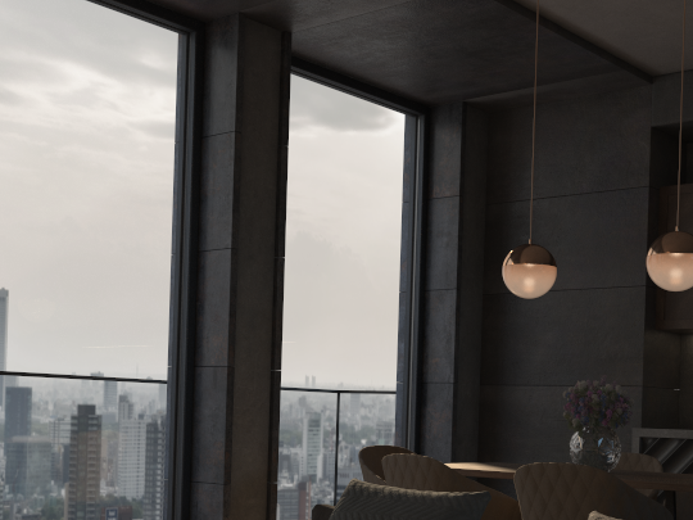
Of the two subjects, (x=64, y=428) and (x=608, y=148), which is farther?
(x=608, y=148)

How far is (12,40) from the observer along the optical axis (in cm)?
540

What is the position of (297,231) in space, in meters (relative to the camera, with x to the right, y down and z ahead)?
(-0.28, -0.16, 6.66)

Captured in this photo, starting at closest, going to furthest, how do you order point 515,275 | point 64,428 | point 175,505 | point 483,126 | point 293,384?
point 515,275 < point 64,428 < point 175,505 < point 293,384 < point 483,126

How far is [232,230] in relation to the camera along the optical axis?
5888 millimetres

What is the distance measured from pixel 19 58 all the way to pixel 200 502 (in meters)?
2.30

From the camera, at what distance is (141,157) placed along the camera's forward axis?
5.88 metres

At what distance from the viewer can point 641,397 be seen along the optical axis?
6642 mm

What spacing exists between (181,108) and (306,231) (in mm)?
1065

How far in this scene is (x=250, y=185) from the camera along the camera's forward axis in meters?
6.05

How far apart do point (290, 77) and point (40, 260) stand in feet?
5.67

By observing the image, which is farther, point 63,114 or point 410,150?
point 410,150

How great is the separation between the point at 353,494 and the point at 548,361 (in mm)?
4027

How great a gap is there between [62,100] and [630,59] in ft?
10.4

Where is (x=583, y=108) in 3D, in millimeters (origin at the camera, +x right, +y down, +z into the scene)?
(1480, -936, 7196)

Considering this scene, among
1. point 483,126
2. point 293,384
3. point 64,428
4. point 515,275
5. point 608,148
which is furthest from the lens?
point 483,126

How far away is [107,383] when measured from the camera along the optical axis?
18.4 feet

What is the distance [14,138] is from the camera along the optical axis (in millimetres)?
5359

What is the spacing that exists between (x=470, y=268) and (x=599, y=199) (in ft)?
3.15

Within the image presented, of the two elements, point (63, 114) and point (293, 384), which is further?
point (293, 384)

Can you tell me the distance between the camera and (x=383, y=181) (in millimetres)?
7257

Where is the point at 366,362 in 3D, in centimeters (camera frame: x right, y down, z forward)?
(12, 64, 703)

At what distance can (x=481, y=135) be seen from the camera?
762cm
